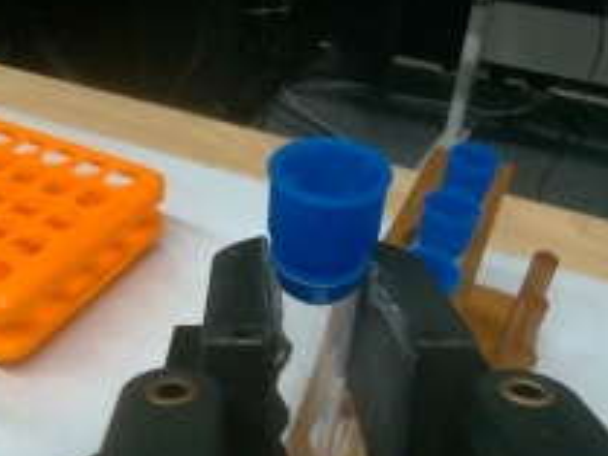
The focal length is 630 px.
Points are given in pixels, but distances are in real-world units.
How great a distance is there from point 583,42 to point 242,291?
1684mm

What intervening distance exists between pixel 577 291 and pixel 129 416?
13.09 inches

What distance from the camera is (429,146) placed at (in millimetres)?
1818

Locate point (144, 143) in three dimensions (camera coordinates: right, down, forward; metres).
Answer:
(-0.128, -0.067, 0.495)

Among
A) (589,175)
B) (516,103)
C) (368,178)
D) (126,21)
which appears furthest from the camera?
(516,103)

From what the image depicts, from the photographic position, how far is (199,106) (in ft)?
5.590

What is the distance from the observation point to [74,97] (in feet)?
1.820

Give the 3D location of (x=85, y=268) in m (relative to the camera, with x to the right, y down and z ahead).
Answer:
(-0.108, 0.020, 0.304)

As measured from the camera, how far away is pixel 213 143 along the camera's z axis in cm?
50.2

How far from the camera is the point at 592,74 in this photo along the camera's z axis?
160.3 cm

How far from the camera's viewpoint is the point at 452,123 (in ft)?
5.687

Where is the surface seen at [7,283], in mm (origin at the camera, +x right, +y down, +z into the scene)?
(-125, 23, 255)

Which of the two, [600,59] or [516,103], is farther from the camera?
[516,103]

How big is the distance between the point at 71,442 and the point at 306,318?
206mm

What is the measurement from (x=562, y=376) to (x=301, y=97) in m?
1.798

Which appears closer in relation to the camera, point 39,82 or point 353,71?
point 39,82

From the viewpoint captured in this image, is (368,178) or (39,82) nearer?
(368,178)

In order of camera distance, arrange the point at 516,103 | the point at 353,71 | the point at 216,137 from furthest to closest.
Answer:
1. the point at 353,71
2. the point at 516,103
3. the point at 216,137

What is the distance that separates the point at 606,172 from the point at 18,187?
169.5 cm

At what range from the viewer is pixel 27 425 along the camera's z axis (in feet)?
0.835

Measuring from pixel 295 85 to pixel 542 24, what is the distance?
793 mm

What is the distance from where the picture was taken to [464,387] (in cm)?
7.5

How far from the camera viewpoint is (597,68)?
62.66 inches
